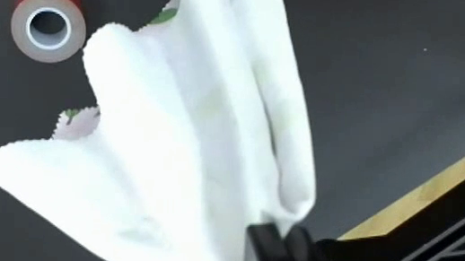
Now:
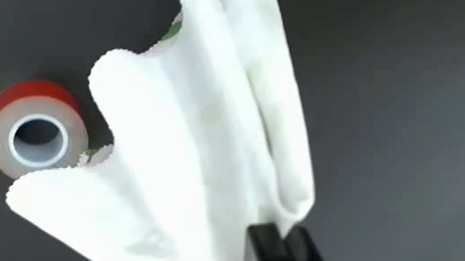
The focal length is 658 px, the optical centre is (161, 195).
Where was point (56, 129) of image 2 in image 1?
[63, 23]
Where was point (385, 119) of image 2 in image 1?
[316, 69]
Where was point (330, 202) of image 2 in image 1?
hidden
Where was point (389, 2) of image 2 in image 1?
out of view
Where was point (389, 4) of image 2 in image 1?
out of view
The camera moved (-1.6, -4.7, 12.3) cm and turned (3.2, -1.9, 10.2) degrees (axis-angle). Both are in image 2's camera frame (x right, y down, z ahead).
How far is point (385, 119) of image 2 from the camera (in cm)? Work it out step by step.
Match in image 1: (316, 69)
Lens distortion: small
With the camera's turn undone = (316, 69) rotated by (-3.2, 1.9, -10.2) degrees = (316, 78)
Disparity in x = 316 − 385 = -69 px
Pixels from centre = 316 − 161 = 155 px
Depth = (focal length × move right − pixels from centre × move ahead) / disparity = (658 × (-1.6) − 155 × 12.3) / (-69) = (-1052.8 − 1906.5) / (-69) = -2959.3 / (-69) = 42.9 cm
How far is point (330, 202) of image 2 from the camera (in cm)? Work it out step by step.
Match in image 1: hidden, so can't triangulate
Estimated depth ≈ 44.9 cm
